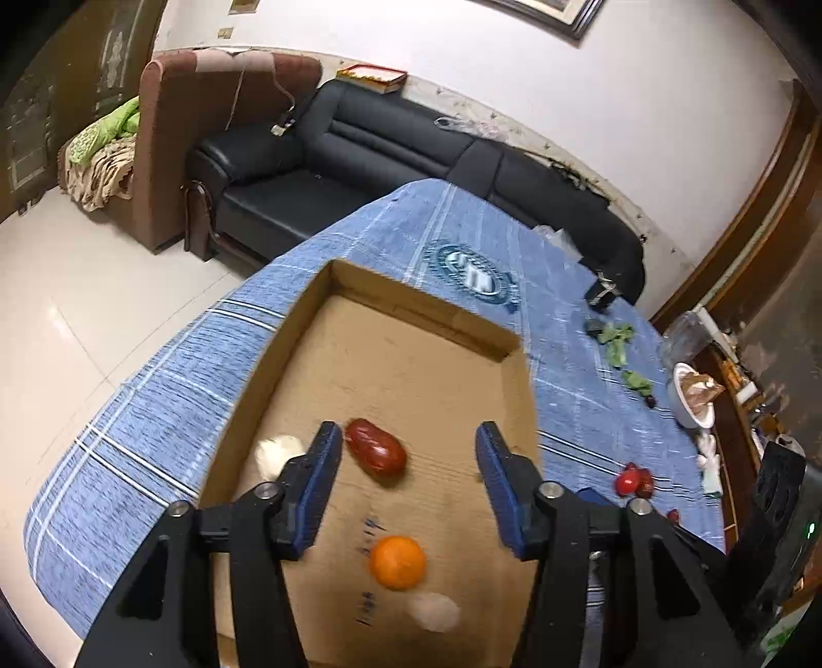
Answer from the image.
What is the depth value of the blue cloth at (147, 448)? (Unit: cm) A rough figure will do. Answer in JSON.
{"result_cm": 13}

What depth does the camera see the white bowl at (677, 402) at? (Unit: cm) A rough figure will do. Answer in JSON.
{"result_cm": 43}

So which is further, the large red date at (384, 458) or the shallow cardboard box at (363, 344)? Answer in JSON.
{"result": "shallow cardboard box"}

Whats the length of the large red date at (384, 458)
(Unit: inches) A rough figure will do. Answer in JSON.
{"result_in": 2}

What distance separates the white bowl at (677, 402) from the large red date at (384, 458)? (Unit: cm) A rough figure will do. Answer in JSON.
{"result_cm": 58}

